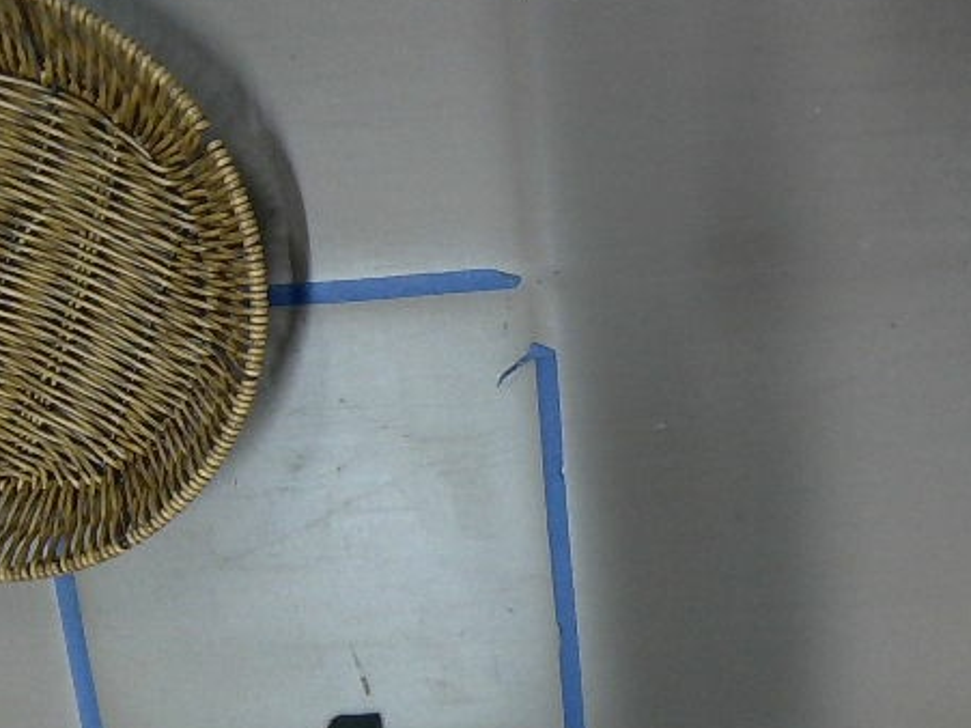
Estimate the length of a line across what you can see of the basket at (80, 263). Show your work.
Actual size ≈ 22.7 cm
Opposite edges: (79, 7), (79, 567)
Apparent size = 567 − 7 = 560 px
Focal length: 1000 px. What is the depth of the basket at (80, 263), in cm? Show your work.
Distance = focal length × actual size ÷ apparent size = 1000 × 22.7 ÷ 560 = 40.5 cm
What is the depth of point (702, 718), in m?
0.49
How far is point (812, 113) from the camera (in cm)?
43.5
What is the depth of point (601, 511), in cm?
46.8
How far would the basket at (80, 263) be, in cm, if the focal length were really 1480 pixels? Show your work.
Distance = focal length × actual size ÷ apparent size = 1480 × 22.7 ÷ 560 = 60.0 cm
